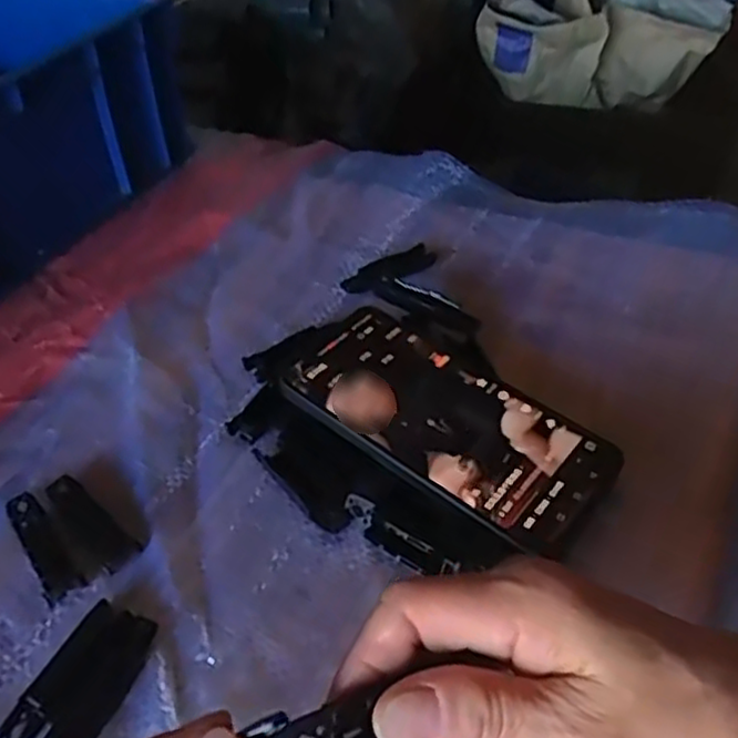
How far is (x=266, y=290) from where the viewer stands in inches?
19.54

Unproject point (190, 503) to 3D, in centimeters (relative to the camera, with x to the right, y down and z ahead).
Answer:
(-8.8, 6.7, 37.0)

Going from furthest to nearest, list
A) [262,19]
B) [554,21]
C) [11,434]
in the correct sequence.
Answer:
[554,21]
[262,19]
[11,434]

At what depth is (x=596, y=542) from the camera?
1.102ft

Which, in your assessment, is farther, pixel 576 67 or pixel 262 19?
pixel 576 67

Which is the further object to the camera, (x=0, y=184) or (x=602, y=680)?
(x=0, y=184)

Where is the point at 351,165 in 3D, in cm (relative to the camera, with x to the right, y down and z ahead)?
(-1.4, -16.3, 60.1)

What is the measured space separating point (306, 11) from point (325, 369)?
1.928 feet

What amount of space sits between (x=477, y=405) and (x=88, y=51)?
1.175ft

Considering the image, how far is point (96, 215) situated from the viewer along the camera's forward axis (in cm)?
56.2

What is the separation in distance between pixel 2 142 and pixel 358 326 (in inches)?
10.25

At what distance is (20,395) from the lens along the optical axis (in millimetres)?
431

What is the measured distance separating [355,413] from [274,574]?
8.5 cm

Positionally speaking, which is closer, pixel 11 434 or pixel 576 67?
pixel 11 434

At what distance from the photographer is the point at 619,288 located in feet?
1.57

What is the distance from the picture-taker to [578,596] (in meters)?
0.21

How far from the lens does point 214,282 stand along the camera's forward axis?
0.50 metres

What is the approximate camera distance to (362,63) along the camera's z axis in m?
1.16

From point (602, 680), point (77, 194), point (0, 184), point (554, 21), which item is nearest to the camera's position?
point (602, 680)

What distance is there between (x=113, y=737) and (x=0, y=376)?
23.5cm

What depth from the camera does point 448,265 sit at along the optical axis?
0.51 metres

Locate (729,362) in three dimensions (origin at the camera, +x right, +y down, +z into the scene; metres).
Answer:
(0.209, -0.004, 0.435)

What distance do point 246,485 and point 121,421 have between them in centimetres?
8.6
